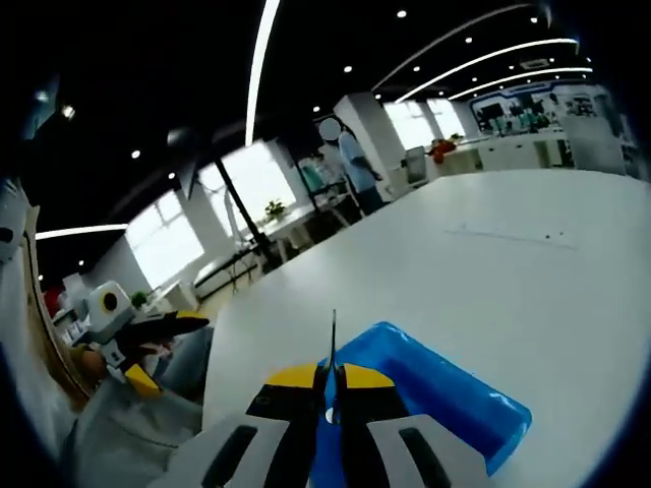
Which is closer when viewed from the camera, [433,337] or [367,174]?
[433,337]

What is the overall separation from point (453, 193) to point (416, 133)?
5.07 meters

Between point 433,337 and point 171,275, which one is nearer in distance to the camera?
point 433,337

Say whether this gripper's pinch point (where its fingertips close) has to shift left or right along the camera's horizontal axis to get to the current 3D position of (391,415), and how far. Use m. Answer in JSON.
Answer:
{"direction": "right", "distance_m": 0.017}

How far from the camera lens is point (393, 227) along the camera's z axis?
593mm

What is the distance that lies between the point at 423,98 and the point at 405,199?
19.563 feet

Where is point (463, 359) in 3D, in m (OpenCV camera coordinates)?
(0.133, 0.098, 0.165)

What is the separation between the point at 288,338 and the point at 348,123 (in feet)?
13.73

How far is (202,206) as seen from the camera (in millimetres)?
3646

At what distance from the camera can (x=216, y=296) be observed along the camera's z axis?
3744 millimetres

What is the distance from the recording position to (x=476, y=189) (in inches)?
22.04

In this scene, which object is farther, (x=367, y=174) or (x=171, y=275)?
(x=171, y=275)

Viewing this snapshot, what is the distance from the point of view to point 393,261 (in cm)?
41.5

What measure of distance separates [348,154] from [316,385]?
204.0cm

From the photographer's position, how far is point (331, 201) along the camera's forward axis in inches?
81.07

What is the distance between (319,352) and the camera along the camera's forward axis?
0.901 feet

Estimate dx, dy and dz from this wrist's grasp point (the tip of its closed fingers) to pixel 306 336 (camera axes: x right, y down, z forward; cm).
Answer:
(-3.9, 5.7, 19.7)

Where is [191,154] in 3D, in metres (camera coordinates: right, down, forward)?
(-0.523, -0.407, 0.623)

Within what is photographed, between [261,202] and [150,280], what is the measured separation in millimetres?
2984

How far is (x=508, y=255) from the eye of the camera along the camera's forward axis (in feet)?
0.81

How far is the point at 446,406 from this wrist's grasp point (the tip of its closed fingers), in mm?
109

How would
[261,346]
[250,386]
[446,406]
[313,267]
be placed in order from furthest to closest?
[313,267] → [261,346] → [250,386] → [446,406]

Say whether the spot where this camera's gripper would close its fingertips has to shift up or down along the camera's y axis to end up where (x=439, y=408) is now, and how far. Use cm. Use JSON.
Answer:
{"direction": "down", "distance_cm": 6.1}

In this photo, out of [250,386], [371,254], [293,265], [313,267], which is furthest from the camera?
[293,265]

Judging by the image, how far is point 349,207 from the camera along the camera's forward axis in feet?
8.02

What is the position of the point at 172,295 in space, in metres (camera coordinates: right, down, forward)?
(-2.764, 0.617, 3.037)

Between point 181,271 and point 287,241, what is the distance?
2.58 meters
